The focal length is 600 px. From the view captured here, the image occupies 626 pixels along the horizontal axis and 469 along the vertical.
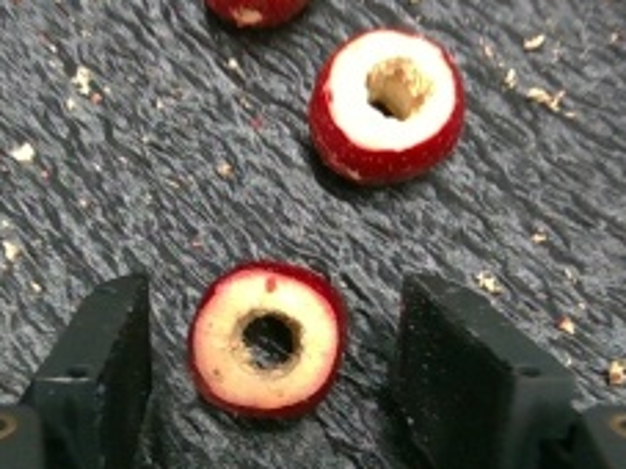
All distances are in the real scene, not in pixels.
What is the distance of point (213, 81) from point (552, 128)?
0.245ft

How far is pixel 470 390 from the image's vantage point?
77 mm

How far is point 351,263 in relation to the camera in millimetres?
131

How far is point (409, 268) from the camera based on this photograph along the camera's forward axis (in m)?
0.13

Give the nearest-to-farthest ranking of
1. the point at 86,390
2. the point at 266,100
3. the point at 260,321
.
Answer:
the point at 86,390 → the point at 260,321 → the point at 266,100

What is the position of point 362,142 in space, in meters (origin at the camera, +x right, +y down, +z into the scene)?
(0.009, -0.017, 0.118)

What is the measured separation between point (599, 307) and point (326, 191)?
59mm

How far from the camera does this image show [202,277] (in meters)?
0.13

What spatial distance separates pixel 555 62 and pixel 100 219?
10.5 centimetres

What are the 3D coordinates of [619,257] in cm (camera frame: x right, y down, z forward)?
(6.0, 0.5, 12.9)

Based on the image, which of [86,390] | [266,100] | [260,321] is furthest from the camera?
[266,100]

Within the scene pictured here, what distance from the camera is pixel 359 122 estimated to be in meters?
0.12

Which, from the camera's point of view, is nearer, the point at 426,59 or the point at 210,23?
the point at 426,59

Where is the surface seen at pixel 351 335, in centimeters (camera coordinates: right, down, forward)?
(0.8, 2.1, 12.6)

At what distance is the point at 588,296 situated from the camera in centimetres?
12.7

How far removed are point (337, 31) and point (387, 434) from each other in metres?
0.09

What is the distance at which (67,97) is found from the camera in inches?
5.29

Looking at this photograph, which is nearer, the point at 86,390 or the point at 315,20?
the point at 86,390

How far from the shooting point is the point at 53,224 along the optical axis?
127mm

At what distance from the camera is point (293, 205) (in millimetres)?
133

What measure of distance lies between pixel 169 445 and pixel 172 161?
6.2 cm

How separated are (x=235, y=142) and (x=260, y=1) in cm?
3.0

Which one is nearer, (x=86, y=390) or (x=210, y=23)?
(x=86, y=390)
